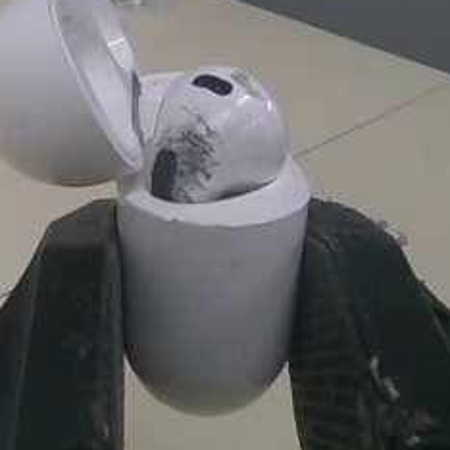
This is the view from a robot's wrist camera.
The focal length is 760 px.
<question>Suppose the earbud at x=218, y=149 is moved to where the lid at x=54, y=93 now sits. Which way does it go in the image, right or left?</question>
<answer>left</answer>
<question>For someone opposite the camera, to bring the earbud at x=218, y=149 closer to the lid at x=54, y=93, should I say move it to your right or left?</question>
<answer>right</answer>
